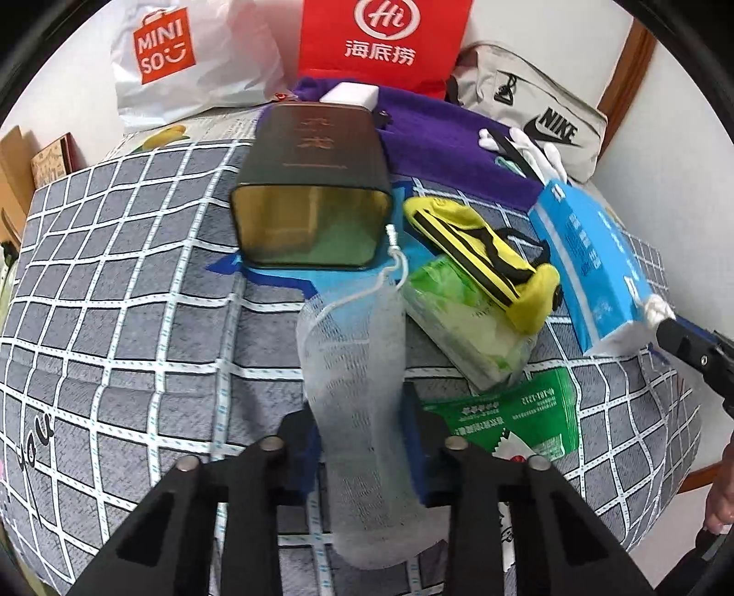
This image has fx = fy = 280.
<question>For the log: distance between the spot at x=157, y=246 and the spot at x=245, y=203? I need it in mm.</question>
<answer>90 millimetres.</answer>
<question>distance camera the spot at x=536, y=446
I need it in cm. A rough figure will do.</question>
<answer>12 centimetres.</answer>
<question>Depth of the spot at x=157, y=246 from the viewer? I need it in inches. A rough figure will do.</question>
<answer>6 inches.</answer>
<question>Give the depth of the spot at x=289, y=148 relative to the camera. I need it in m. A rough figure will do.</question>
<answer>0.12 metres.</answer>
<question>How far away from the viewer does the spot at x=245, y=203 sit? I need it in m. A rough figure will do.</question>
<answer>0.12 metres.</answer>
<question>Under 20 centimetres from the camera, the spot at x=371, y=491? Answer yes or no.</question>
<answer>Yes.</answer>
